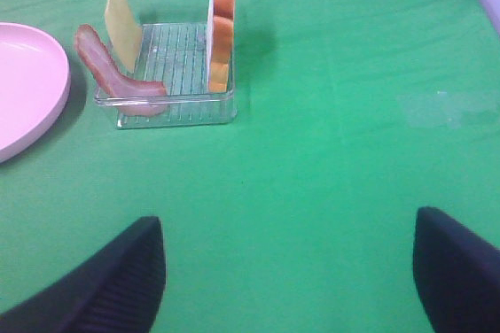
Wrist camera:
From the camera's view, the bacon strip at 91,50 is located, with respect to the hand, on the left.
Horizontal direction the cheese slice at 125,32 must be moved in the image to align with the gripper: right.
